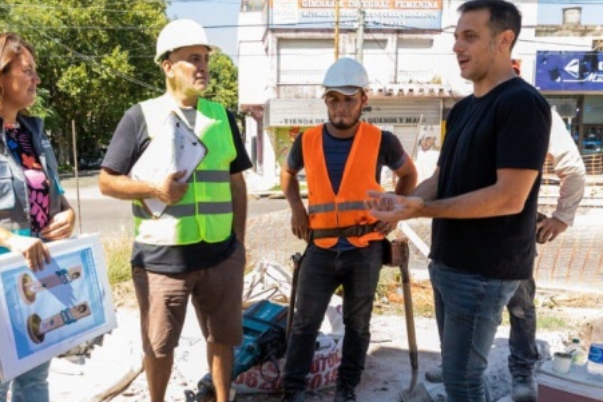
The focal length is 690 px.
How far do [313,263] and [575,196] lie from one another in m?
1.65

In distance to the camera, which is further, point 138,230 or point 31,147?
point 138,230

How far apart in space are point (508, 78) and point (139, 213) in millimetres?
1794

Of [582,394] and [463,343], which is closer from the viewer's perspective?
[463,343]

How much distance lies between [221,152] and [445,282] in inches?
50.2

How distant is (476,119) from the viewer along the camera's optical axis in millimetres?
2851

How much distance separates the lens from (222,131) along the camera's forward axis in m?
3.52

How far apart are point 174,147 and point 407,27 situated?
1124 inches

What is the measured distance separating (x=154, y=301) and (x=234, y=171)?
81cm

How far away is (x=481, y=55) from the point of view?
286 centimetres

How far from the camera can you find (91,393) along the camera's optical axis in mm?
4115

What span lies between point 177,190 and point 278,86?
25.5 meters

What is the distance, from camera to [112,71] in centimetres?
3294

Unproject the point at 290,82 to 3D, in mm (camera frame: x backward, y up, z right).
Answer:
(-29011, 4901, -498)

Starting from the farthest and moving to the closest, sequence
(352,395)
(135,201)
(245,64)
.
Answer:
1. (245,64)
2. (352,395)
3. (135,201)

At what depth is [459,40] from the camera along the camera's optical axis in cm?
295

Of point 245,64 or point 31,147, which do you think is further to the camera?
point 245,64

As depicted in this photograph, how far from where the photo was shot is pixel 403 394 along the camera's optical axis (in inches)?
169

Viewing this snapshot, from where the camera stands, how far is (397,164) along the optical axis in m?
4.28

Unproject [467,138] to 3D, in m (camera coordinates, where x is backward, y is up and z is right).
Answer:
(-2.87, 0.25, 0.65)

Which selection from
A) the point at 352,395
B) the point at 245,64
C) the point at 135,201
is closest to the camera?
the point at 135,201

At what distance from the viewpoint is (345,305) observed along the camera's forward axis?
165 inches

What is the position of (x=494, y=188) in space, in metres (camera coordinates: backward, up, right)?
(-2.69, 0.04, 0.71)
